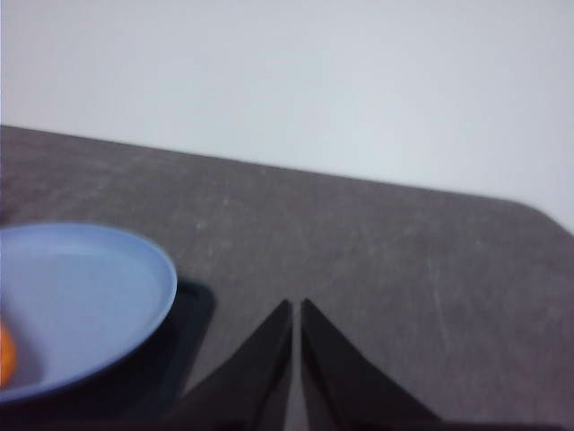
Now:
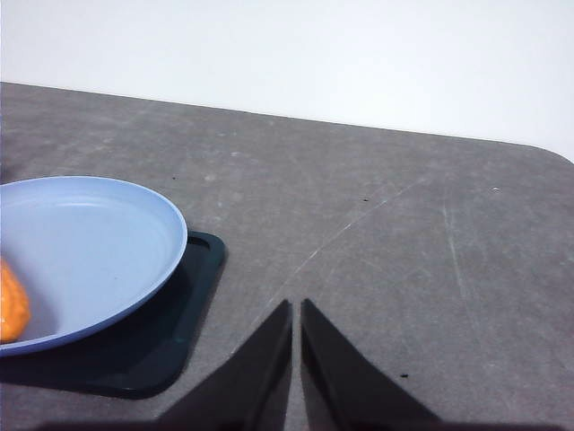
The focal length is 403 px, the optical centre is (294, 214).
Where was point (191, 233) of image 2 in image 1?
[180, 282]
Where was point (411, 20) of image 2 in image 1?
[396, 82]
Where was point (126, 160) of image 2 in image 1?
[119, 206]
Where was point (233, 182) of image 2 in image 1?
[224, 230]
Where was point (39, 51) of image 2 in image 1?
[40, 98]
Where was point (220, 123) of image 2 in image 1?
[213, 171]
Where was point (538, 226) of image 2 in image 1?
[520, 281]
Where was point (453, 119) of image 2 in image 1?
[437, 174]
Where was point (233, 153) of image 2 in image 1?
[225, 202]
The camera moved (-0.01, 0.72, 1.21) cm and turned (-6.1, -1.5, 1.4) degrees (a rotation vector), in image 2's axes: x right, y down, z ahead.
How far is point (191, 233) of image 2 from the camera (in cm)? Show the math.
Same point in image 1: (180, 282)
Lens distortion: small
Without the rotation = (180, 282) rotated by (6.1, 1.5, -1.4) degrees = (194, 241)
Parallax in y = 241 − 233 = 8 px, too small to triangulate
Estimated depth ≈ 37.0 cm
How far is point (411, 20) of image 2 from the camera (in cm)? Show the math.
Same point in image 1: (396, 82)
Lens distortion: small
Without the rotation = (396, 82) rotated by (6.1, 1.5, -1.4) degrees = (408, 29)
Parallax in y = 29 − 20 = 9 px, too small to triangulate
Estimated depth ≈ 63.8 cm
